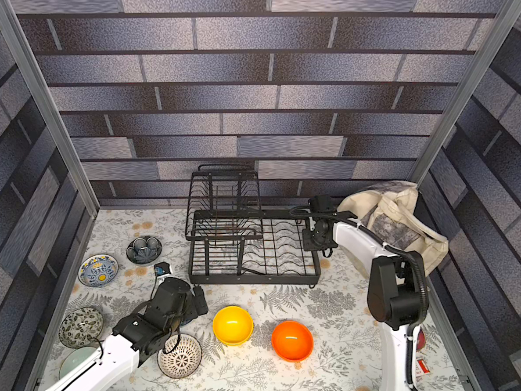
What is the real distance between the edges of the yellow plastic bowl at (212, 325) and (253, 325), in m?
0.115
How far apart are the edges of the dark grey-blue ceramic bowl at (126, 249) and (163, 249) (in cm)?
12.3
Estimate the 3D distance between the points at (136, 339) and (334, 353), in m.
0.574
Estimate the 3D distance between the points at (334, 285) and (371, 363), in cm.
25.0
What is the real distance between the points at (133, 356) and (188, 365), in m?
0.344
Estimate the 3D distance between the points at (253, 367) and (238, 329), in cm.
10.8
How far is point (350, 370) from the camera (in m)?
0.852
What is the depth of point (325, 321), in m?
0.943
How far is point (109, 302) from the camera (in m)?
0.980
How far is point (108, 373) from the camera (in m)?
0.497
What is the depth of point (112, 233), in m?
1.160
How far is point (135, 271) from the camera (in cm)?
105.6
